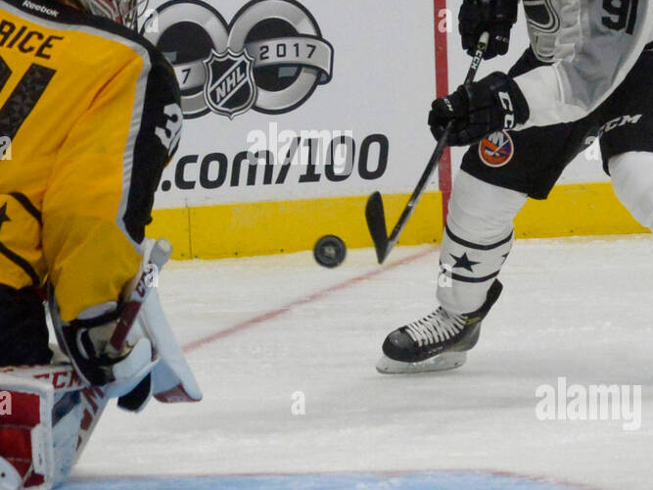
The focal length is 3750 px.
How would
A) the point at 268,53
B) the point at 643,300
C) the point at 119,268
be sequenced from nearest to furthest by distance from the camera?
the point at 119,268 → the point at 643,300 → the point at 268,53

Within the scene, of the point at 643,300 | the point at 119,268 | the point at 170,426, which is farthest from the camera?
the point at 643,300

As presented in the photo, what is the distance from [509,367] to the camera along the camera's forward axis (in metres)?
8.83

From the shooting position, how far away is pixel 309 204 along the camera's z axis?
1246 centimetres

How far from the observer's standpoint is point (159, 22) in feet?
39.9

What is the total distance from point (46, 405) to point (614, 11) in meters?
2.27

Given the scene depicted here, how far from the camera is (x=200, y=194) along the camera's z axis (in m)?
12.3

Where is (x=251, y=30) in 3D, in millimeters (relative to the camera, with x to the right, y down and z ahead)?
(-249, -706, 12350)

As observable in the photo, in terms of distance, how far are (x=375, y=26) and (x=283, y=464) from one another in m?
5.86

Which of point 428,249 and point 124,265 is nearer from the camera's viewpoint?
point 124,265

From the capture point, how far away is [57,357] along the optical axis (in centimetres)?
628

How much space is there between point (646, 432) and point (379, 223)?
197 centimetres

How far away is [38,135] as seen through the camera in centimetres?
588

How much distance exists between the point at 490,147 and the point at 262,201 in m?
4.00

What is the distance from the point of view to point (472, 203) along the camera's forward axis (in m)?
8.52

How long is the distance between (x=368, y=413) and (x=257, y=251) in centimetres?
465

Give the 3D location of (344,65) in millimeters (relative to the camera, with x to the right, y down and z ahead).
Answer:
(59, -598, 12478)

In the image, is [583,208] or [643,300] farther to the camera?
[583,208]

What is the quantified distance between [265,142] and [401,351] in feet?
12.2

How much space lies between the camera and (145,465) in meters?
6.85

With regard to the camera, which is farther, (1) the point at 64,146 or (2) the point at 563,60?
(2) the point at 563,60

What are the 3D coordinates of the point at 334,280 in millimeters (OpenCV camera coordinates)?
(24, 109, 11433)

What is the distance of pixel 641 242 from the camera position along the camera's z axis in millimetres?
12587
